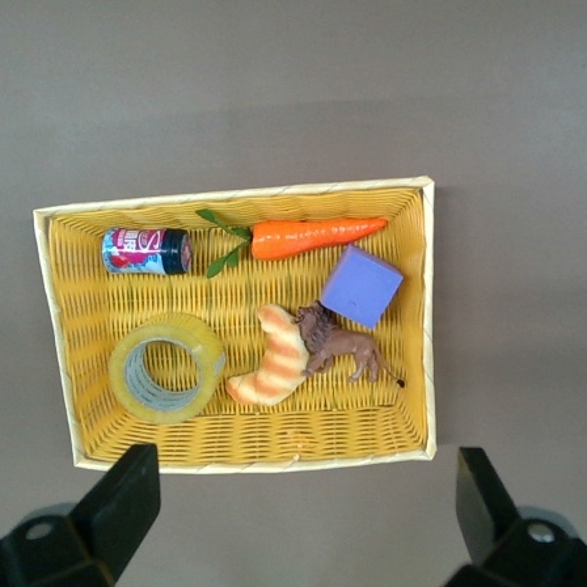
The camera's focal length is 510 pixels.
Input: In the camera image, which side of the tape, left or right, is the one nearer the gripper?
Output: right
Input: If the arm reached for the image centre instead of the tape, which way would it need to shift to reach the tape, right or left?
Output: left
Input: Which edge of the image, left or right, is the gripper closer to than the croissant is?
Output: right
